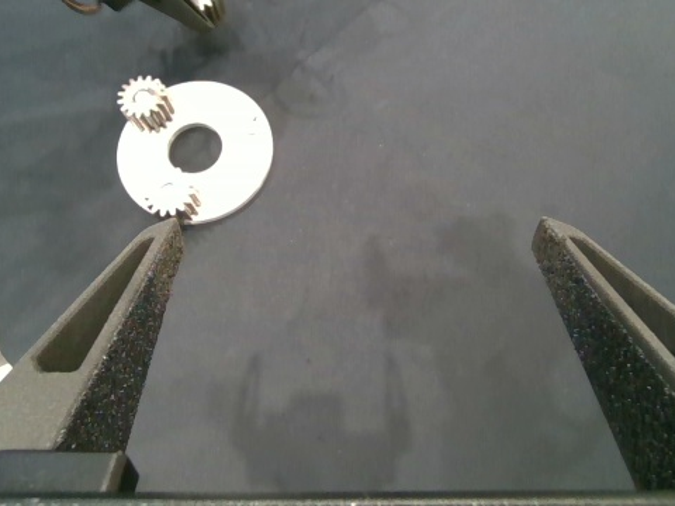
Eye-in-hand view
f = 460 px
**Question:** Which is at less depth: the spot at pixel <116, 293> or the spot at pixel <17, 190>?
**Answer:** Closer: the spot at pixel <116, 293>

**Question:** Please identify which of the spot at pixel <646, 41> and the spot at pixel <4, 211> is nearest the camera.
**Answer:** The closer one is the spot at pixel <4, 211>.

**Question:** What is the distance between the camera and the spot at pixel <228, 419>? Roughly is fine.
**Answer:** 346 mm from the camera.

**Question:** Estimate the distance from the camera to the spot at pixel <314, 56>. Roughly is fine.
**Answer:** It's 436 mm away.

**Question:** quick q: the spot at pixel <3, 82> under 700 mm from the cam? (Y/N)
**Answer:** Y

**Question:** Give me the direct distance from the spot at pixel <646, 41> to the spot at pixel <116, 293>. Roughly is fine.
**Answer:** Roughly 535 mm in a straight line.

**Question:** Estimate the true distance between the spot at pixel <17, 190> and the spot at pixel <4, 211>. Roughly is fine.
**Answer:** Somewhere around 22 mm.

